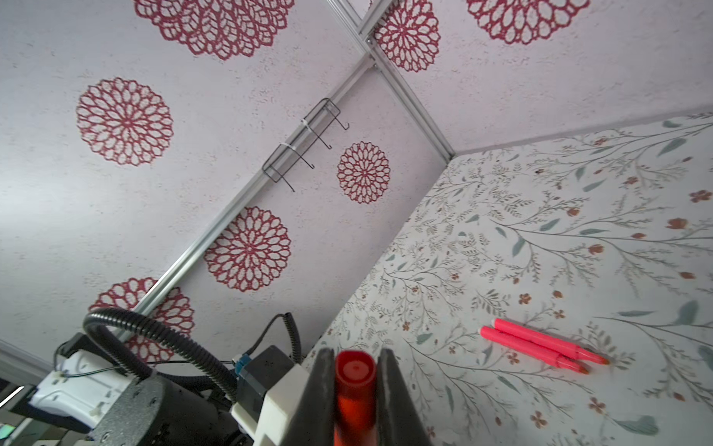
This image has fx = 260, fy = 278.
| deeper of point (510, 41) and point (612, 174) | point (510, 41) |
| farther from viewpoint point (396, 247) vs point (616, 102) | point (396, 247) |
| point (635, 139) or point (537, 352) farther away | point (635, 139) |
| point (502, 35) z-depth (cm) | 47.9 |
